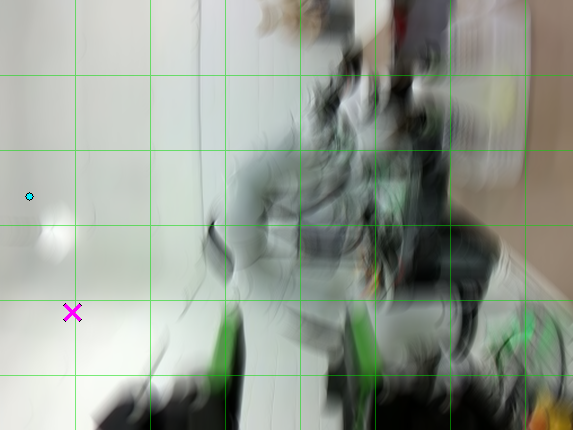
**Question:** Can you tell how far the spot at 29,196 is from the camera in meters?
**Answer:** 4.20

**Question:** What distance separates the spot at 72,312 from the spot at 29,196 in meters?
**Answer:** 1.67

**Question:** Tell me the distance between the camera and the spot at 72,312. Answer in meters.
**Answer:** 3.53

